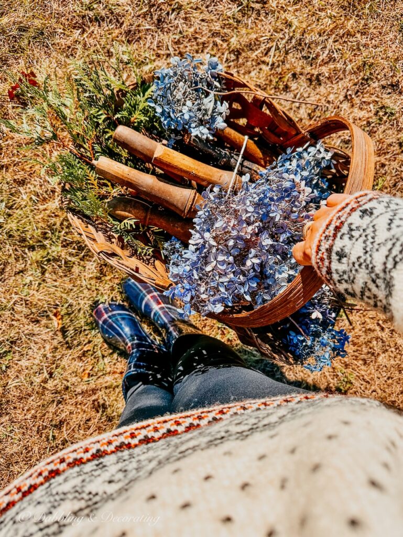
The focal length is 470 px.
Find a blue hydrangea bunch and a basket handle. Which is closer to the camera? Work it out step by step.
Blue hydrangea bunch: at (248, 235), depth ≈ 71.2 cm
Basket handle: at (308, 274), depth ≈ 63.3 cm
Compare the depths: 63.3 < 71.2
Closer to the camera: basket handle
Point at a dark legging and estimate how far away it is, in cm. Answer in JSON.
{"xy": [203, 382], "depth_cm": 77.2}
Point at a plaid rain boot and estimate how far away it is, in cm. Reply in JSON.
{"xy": [134, 346], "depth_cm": 106.5}
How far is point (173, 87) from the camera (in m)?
0.773
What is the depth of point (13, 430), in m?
1.065
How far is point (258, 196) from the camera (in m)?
0.716
